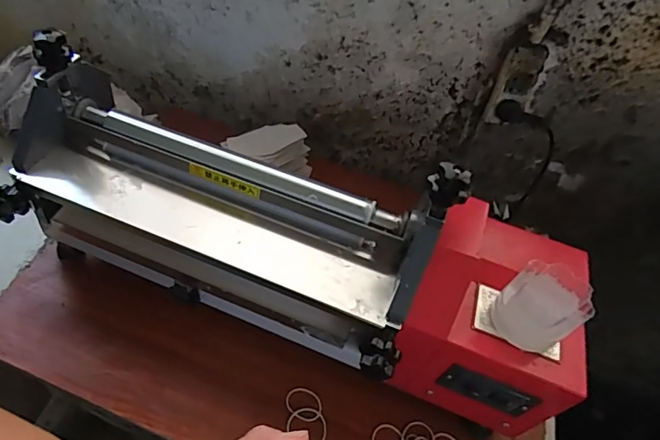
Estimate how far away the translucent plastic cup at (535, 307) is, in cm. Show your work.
Opposite edges: (575, 274), (508, 342)
Physical size ≈ 10.5 cm
Size in the image = √((575 − 508)² + (342 − 274)²) = 95 px
Focal length ≈ 460 px
Depth = focal length × physical size / size in the image = 460 × 10.5 / 95 = 50.8 cm
